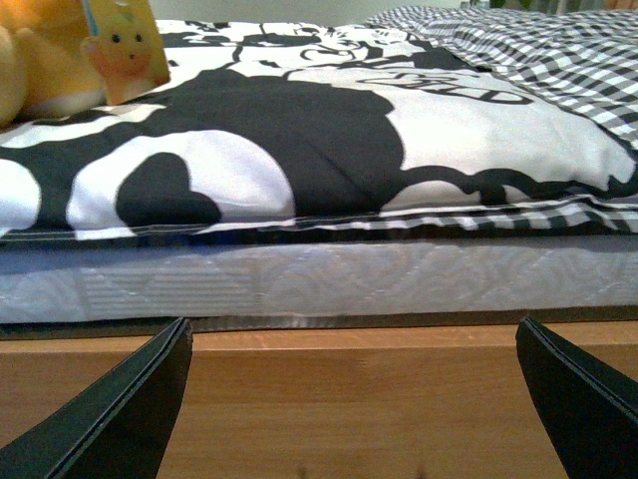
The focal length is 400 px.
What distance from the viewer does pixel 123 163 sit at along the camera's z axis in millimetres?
220

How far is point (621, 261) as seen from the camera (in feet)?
0.806

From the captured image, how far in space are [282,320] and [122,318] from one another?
9.9 cm

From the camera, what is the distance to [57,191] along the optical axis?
0.207 metres

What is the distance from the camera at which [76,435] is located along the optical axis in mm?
62

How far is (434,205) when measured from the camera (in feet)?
0.738

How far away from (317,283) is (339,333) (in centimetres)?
3.9

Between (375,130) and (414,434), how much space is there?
21.6 centimetres

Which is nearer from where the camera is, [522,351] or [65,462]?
[65,462]

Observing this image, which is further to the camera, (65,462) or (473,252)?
(473,252)

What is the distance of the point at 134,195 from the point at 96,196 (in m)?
0.019

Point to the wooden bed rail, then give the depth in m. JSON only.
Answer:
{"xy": [329, 400], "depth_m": 0.267}

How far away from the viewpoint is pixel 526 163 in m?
0.228

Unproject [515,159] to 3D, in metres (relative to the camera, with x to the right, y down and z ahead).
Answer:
(0.114, -0.048, 0.228)

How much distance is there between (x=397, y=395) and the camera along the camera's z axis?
0.266 meters

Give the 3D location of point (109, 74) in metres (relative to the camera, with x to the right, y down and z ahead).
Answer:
(-0.148, -0.119, 0.276)

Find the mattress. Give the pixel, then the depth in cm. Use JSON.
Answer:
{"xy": [300, 280], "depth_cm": 24.1}

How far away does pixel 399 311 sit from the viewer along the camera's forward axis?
10.18 inches

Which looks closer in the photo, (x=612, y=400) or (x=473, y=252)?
(x=612, y=400)
